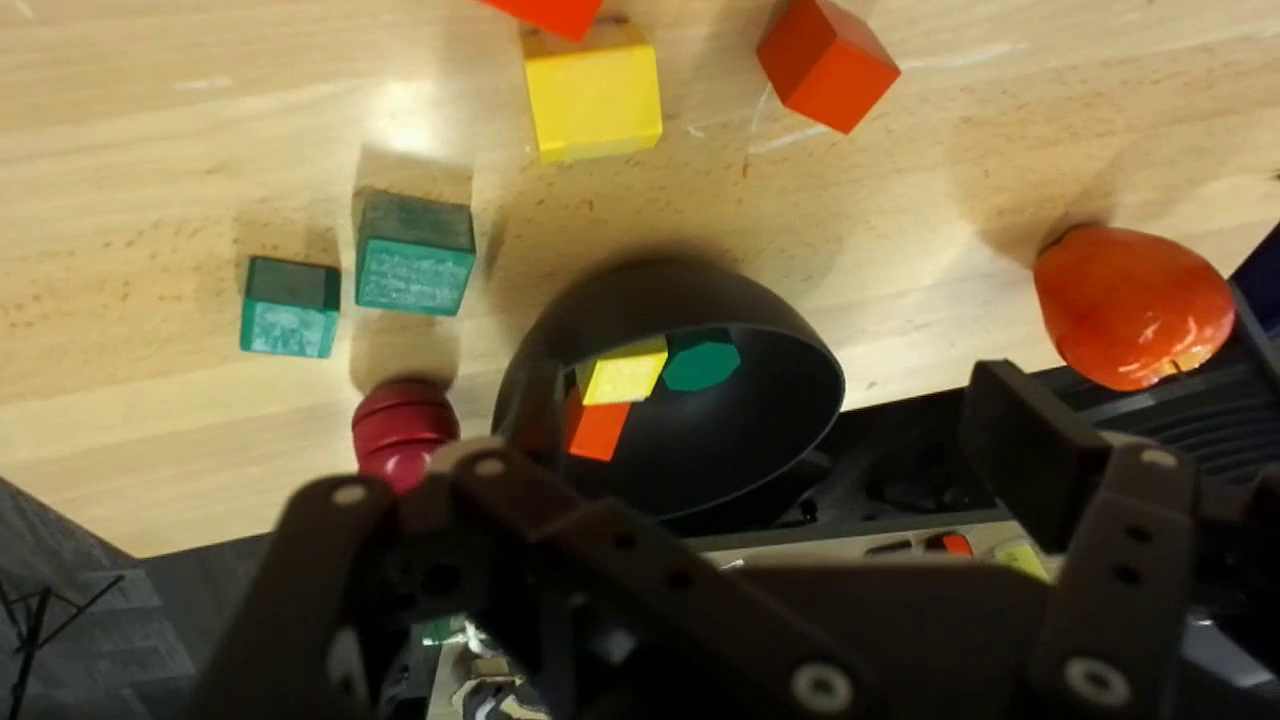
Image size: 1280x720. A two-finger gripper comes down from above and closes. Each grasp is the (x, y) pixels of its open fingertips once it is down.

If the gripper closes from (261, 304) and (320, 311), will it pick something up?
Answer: No

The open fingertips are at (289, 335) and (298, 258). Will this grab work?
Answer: Yes

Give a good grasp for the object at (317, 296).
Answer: [[184, 248], [387, 330]]

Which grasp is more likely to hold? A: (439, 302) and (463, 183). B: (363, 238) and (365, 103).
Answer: A

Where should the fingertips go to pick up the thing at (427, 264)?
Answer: [[326, 232], [489, 254]]

